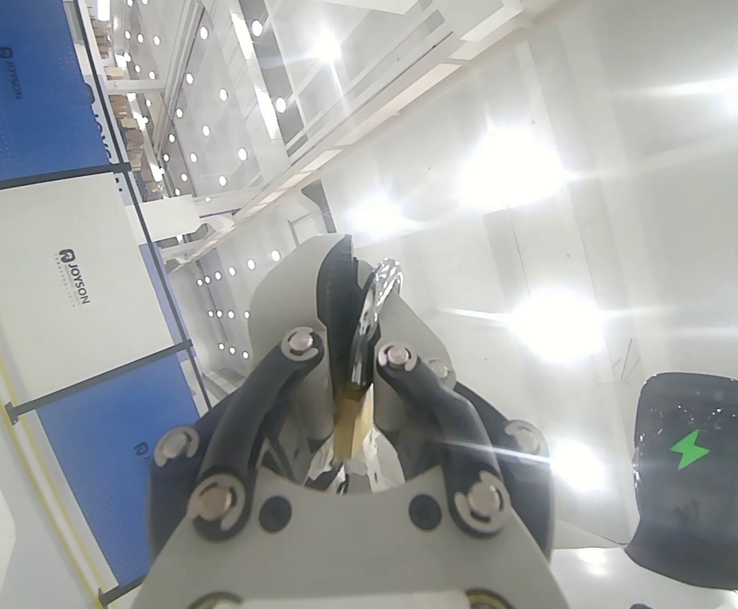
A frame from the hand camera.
Estimate the distance from the camera to the spot at (171,54). [m]
6.50 m

Estimate the distance from the camera to the spot at (183,37). [m]
6.18 m

Estimate the distance from the camera to the spot at (719,93). [m]
2.58 m

Estimate the distance from the camera to the spot at (731,366). [m]
3.19 m

Estimate the distance from the camera to the spot at (505,160). [m]
4.04 m

Estimate the distance from the camera to the spot at (521,333). [m]
4.66 m

depth of the spot at (195,145)
[m]
7.74 m

